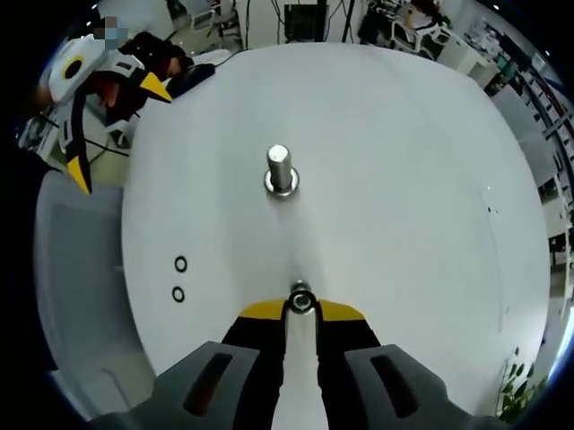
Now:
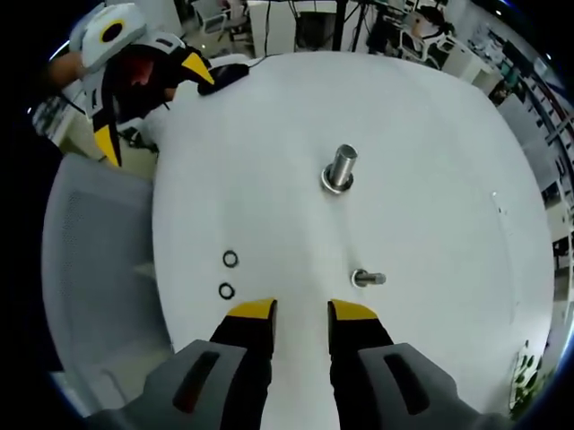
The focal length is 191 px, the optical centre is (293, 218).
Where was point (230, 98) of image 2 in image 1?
[195, 101]
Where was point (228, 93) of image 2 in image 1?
[193, 95]
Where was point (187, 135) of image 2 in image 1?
[154, 142]
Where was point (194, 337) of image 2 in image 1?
[157, 335]
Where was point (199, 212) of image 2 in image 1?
[158, 219]
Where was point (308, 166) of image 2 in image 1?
[257, 168]
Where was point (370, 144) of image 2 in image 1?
[331, 140]
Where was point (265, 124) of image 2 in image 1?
[222, 126]
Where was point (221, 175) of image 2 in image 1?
[177, 181]
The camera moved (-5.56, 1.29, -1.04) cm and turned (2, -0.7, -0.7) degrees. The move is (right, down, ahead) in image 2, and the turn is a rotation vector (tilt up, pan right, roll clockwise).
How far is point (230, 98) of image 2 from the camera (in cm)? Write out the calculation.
In image 1: (195, 101)
Lens distortion: too large to triangulate
Depth by eye ≈ 27.1 cm
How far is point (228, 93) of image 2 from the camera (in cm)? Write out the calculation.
In image 1: (193, 95)
Lens distortion: too large to triangulate
Depth by eye ≈ 27.6 cm
